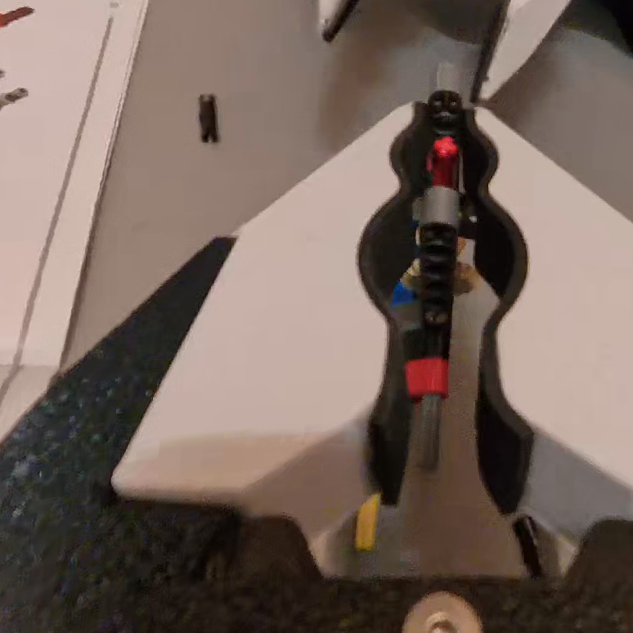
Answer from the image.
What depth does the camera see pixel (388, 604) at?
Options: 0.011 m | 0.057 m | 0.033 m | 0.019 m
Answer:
0.057 m
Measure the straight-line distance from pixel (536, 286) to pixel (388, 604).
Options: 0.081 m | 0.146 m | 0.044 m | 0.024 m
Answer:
0.044 m
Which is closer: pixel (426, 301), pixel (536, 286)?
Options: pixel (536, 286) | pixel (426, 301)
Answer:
pixel (536, 286)
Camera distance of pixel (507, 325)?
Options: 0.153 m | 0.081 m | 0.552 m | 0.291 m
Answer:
0.081 m
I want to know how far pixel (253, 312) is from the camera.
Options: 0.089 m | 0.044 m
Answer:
0.089 m
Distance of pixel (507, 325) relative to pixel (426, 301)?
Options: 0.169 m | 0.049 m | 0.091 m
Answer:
0.049 m
